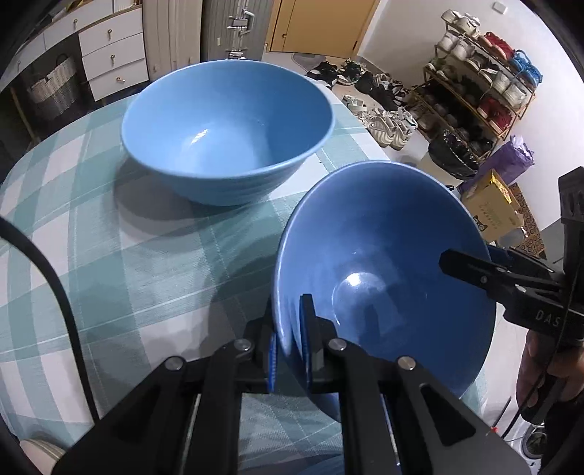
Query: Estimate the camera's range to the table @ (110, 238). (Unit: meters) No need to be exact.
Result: 0.16 m.
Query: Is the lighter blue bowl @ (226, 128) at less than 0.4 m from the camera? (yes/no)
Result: Yes.
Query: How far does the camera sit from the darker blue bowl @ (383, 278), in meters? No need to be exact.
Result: 0.18 m.
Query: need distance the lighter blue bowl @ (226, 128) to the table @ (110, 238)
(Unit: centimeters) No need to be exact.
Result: 17 cm.
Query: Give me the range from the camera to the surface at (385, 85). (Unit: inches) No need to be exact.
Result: 49 in.
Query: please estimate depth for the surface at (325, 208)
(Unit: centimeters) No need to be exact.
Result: 14 cm.
